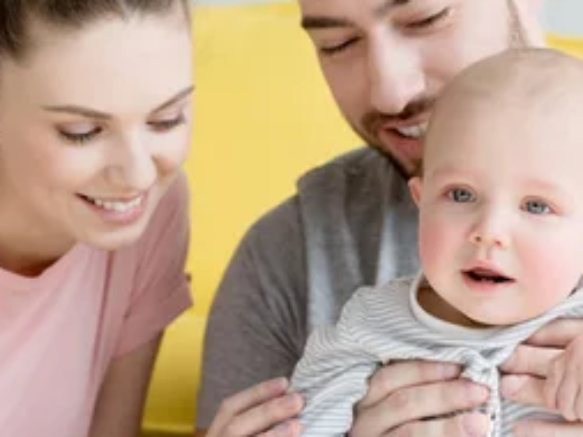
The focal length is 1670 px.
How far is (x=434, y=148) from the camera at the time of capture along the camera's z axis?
141 centimetres

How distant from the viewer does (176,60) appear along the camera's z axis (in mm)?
1554

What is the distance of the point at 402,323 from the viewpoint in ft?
4.76

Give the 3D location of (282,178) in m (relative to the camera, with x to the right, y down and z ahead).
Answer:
(-0.01, -0.06, 2.57)

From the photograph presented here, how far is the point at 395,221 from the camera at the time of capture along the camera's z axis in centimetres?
171

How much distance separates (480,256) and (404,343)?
130 mm

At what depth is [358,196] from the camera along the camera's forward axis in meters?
1.75

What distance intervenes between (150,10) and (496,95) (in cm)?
35

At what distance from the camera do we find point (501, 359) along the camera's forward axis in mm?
1396

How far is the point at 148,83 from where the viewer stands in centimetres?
152

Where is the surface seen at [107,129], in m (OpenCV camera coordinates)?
(-0.17, -0.08, 1.54)

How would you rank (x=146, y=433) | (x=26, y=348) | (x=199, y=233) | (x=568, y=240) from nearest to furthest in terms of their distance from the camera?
(x=568, y=240)
(x=26, y=348)
(x=146, y=433)
(x=199, y=233)

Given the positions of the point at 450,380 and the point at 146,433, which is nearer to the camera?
the point at 450,380

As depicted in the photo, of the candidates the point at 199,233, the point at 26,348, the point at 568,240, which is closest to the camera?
the point at 568,240

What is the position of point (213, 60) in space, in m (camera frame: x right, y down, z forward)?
(-0.13, -0.25, 2.68)

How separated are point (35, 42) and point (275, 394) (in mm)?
386

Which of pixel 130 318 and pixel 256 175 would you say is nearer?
pixel 130 318

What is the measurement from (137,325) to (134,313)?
0.04 ft

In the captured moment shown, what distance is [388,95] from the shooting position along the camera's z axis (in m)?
1.62

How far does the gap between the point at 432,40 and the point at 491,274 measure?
356mm

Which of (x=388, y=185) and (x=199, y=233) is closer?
(x=388, y=185)

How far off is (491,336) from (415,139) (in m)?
0.31

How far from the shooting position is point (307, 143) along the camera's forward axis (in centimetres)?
259
